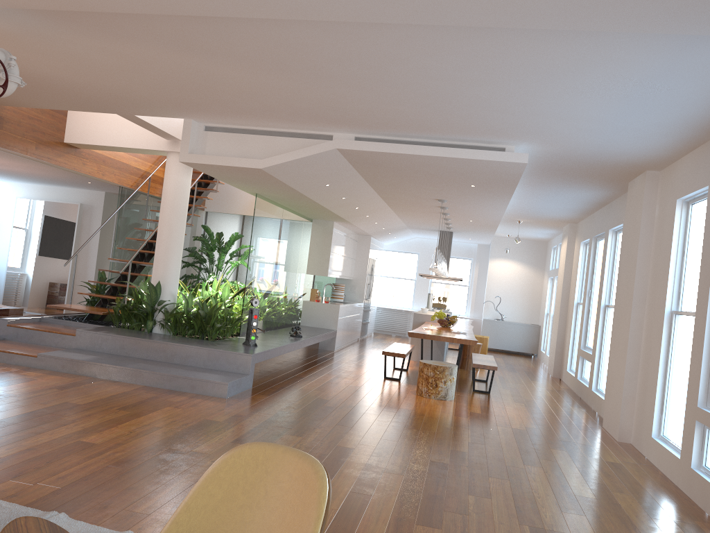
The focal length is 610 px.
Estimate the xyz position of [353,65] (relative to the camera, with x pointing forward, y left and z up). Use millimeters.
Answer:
(4111, 7, 1342)

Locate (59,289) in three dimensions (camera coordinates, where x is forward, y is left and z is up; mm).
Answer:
(11116, 5333, -420)

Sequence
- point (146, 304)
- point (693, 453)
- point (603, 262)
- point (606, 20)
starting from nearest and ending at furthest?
point (606, 20) < point (693, 453) < point (146, 304) < point (603, 262)

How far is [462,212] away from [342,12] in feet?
21.9

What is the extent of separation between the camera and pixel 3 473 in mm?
3387

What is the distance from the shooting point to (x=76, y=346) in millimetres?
6909

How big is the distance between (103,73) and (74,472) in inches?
124

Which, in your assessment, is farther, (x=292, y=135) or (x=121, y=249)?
(x=121, y=249)

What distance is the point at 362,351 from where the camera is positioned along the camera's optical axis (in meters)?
11.3

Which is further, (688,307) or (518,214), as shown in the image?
(518,214)

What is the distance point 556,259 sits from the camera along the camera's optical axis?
12.8 m

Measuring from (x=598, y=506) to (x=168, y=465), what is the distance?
109 inches

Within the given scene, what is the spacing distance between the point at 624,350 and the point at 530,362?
6.72m

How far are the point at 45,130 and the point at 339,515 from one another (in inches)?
244

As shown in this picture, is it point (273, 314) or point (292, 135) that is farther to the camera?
point (273, 314)

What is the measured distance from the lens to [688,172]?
5.28m

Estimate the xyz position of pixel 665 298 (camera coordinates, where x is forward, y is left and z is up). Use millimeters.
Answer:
(5511, -2781, -289)

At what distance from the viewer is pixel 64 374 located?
244 inches

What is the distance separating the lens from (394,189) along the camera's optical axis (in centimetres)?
806

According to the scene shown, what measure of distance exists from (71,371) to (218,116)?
9.79ft

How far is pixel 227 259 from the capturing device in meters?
11.9

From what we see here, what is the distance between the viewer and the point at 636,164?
592 cm

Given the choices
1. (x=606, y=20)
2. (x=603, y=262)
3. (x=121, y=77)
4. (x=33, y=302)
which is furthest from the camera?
(x=33, y=302)
